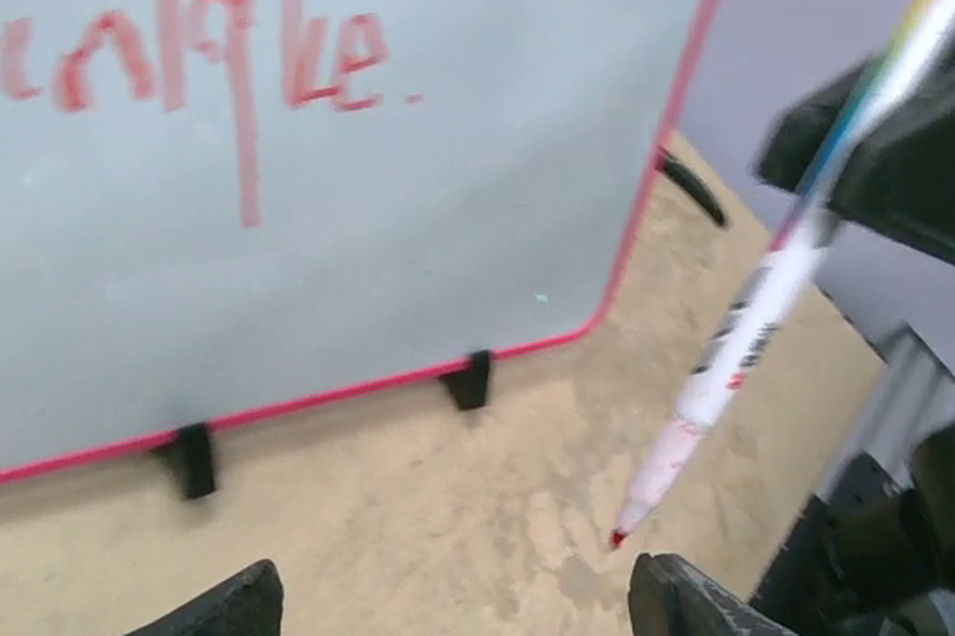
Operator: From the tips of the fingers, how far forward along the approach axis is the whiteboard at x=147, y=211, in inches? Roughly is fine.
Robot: 6 in
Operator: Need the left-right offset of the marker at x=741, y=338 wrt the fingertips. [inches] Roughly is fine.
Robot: right: 2 in
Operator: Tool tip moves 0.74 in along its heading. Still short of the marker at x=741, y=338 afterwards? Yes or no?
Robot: yes
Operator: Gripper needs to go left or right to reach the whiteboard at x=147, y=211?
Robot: left
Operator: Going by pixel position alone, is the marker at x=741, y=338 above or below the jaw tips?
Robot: above
